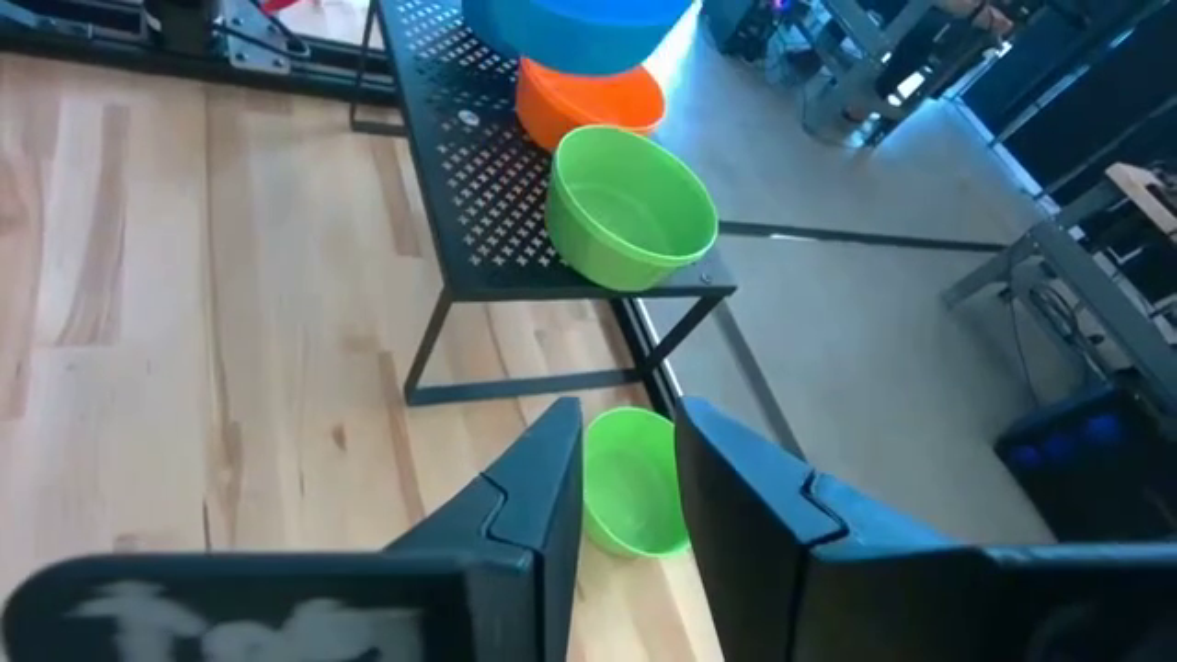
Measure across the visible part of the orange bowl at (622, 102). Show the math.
Real size ≈ 11.2 cm
Edges: (518, 103), (663, 112)
Apparent size = √((663 - 518)² + (112 - 103)²) = 145 px
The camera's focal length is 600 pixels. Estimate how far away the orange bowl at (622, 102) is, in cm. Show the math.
Distance from the camera = focal length · real size / apparent size = 600 · 11.2 / 145 = 46.3 cm
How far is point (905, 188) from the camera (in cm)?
343.6
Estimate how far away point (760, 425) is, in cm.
183.4
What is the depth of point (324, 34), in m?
0.650
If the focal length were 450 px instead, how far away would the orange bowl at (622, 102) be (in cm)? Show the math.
Distance from the camera = focal length · real size / apparent size = 450 · 11.2 / 145 = 34.8 cm
